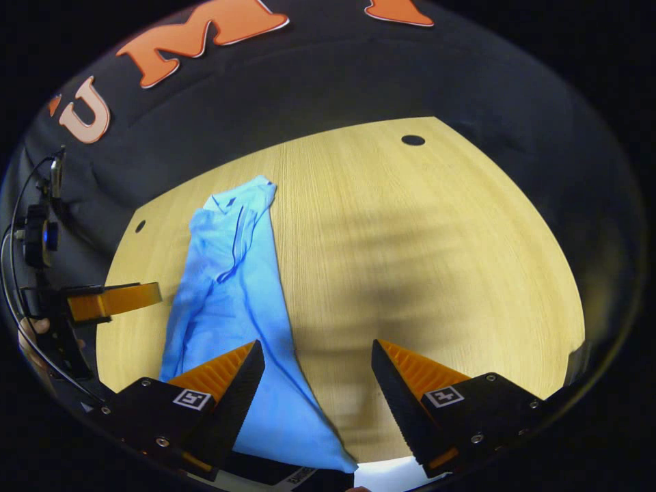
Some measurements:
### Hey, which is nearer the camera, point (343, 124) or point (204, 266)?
point (204, 266)

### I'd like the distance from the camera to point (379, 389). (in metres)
0.176 m

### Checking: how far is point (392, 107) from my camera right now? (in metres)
0.446 m

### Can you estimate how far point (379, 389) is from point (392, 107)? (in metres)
0.650 m

